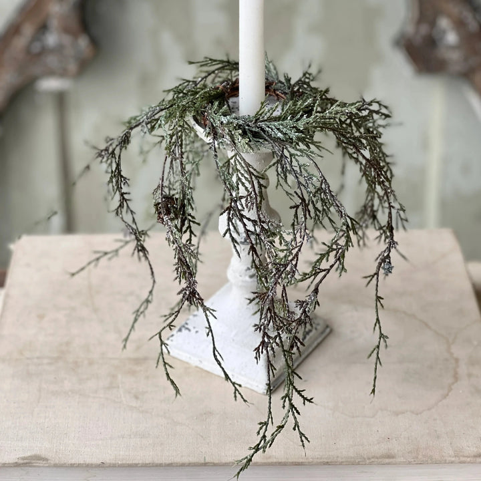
What's the minimum gripper opening that fits around the distressed white candle holder at column 237, row 317? Roughly 11.8 centimeters.
Seen from the camera, which is farther off, the green cedar sprig or the distressed white candle holder at column 237, row 317? The distressed white candle holder.
How far is it from the green cedar sprig at column 260, row 232 over to the distressed white candle holder at column 237, row 317? Roughly 16.2 centimeters.
